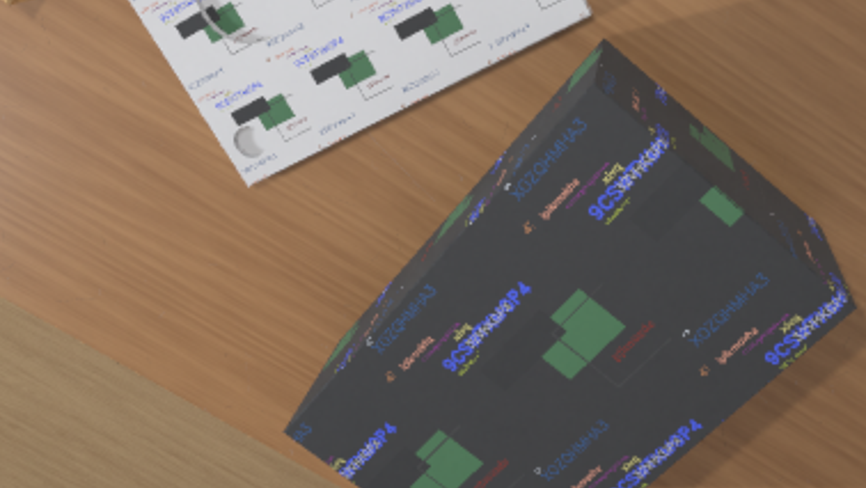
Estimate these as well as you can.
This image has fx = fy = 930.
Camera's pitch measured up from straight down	27 degrees
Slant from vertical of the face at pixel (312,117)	90 degrees
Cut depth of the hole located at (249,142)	0.2 inches
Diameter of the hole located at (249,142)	0.7 inches
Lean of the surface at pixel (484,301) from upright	90 degrees
